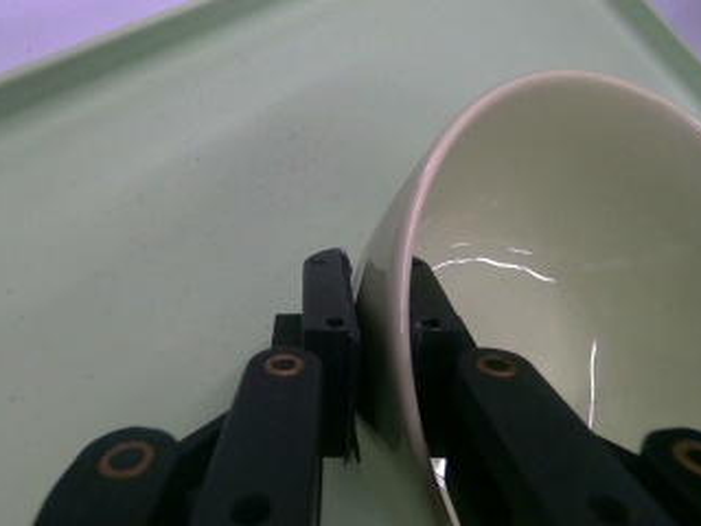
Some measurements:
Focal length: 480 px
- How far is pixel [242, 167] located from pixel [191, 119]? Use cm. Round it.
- 2 cm.
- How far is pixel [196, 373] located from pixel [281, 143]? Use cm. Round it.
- 8 cm.
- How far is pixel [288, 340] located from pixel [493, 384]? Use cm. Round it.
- 4 cm.
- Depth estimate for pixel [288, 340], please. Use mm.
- 86 mm.
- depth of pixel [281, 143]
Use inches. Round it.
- 6 in.
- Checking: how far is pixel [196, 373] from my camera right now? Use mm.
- 120 mm.
